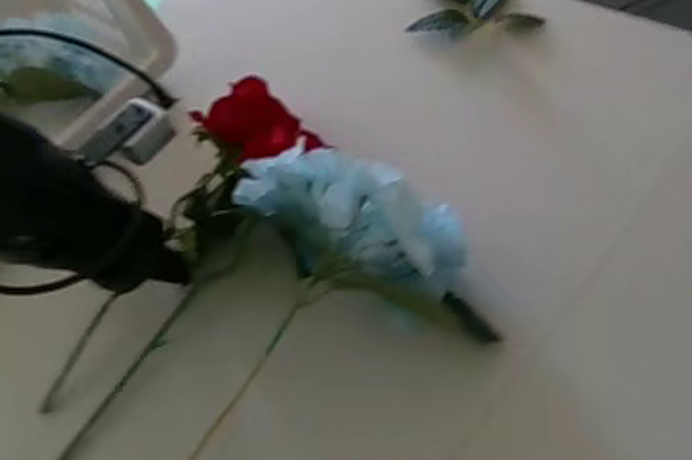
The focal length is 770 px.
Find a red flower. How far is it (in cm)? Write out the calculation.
Location: (256, 117)
Endpoints: (232, 157), (285, 105)
Size in the image = √((285 - 232)² + (157 - 105)²) = 74 px
True size ≈ 6.1 cm
Depth = focal length × true size / size in the image = 770 × 6.1 / 74 = 63.5 cm
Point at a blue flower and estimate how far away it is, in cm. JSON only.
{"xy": [363, 225], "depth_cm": 50.2}
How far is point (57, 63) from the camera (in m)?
0.760
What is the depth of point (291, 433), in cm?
51.0
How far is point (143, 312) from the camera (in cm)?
61.5
